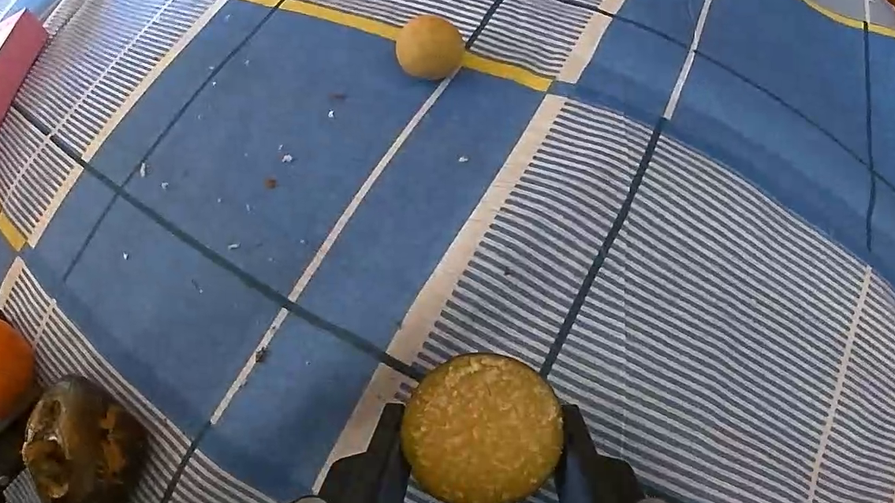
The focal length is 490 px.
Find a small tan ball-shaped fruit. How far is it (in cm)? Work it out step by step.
Location: (479, 419)
Edges: (401, 431), (561, 431)
Size in the image = 561 − 401 = 160 px
Physical size ≈ 3.5 cm
Depth = focal length × physical size ÷ size in the image = 490 × 3.5 ÷ 160 = 10.7 cm
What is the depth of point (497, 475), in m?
0.096
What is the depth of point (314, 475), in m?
0.119
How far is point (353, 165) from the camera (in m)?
0.151
